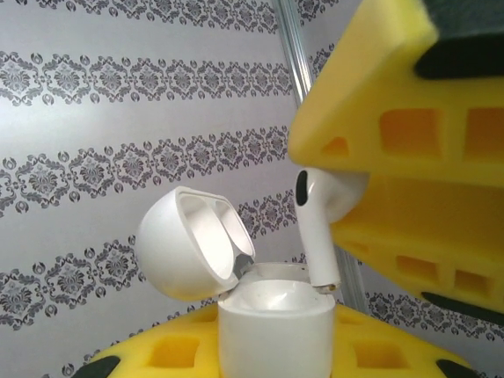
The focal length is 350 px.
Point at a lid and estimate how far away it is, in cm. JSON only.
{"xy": [197, 258], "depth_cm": 5.8}
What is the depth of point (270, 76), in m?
0.727
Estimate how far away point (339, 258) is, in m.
0.779
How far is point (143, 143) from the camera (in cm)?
53.6
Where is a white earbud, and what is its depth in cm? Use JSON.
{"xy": [326, 194], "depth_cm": 7.1}
